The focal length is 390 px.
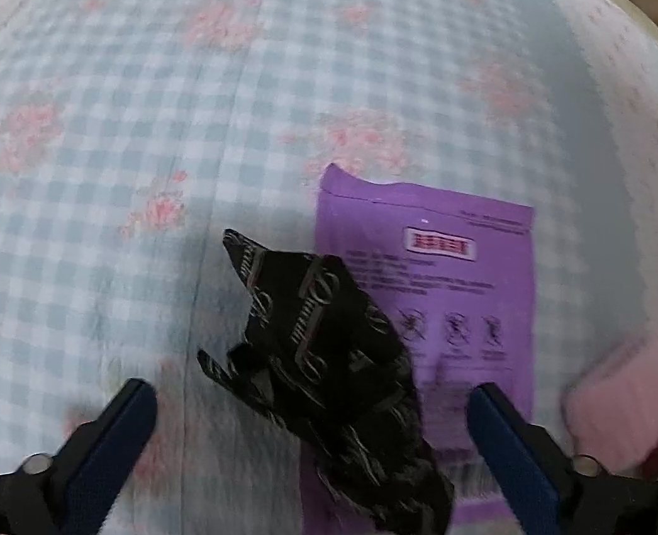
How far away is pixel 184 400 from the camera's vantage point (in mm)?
125

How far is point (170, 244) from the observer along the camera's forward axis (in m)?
0.14

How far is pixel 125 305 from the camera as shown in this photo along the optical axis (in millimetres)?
131

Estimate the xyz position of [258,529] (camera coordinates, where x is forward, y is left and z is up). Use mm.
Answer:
(114, 25, -93)

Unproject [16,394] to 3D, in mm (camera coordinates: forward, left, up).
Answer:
(112, 126, -50)

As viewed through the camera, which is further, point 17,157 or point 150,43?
point 150,43

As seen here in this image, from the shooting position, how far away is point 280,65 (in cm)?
17.8

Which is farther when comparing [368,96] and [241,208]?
[368,96]

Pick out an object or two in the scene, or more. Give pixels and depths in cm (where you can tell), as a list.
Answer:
- bed cover (125, 143): 15.2 cm
- purple packet (446, 326)
- crumpled black cloth (333, 382)

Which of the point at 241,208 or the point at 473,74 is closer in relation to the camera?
the point at 241,208

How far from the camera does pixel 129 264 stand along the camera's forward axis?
13.6 cm

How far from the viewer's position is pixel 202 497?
115 millimetres

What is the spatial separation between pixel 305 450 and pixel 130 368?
0.07m

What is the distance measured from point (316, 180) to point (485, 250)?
79 mm

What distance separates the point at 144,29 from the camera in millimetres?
176

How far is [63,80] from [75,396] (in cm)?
16.8

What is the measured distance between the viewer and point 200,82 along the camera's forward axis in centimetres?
16.8

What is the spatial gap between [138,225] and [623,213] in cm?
26.1
